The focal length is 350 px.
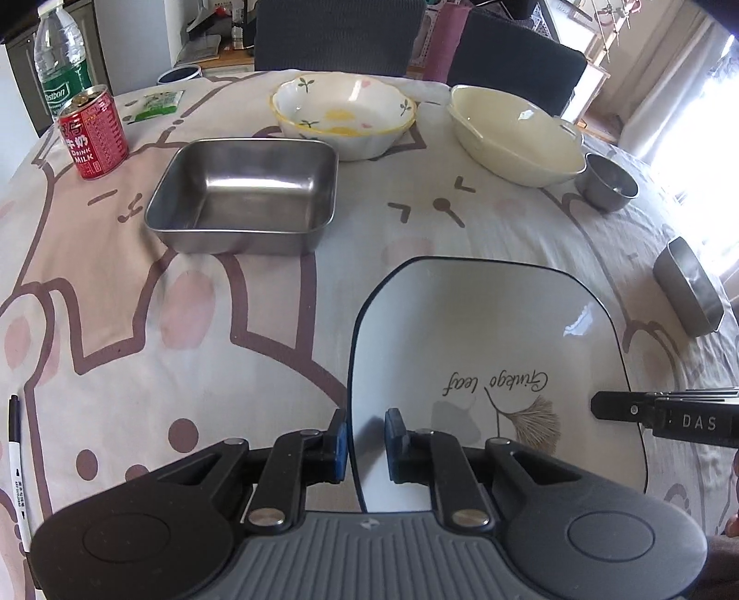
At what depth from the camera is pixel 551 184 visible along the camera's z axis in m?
0.324

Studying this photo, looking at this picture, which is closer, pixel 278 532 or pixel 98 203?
pixel 278 532

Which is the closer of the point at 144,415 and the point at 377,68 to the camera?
the point at 144,415

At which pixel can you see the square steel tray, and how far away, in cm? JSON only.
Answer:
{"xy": [245, 194], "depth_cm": 26.8}

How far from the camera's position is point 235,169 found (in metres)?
0.256

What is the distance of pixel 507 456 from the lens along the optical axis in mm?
83

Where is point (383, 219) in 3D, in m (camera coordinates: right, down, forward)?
(0.013, -0.100, 0.280)

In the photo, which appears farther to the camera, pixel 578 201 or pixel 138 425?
pixel 578 201

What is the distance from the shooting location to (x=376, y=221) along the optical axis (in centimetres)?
27.8

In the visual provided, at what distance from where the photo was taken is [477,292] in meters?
0.190

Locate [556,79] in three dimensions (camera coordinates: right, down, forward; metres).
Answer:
(0.553, -0.758, 0.682)

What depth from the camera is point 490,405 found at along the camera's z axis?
0.185 metres

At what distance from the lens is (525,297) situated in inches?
7.71

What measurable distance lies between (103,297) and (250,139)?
0.565 ft

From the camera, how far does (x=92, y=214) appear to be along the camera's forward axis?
9.27 inches

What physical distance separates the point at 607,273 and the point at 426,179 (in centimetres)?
22.6

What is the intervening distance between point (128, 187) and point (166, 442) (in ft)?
0.817

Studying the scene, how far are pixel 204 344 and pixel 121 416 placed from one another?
78 millimetres

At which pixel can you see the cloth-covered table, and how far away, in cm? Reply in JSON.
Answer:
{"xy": [139, 323], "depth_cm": 20.7}
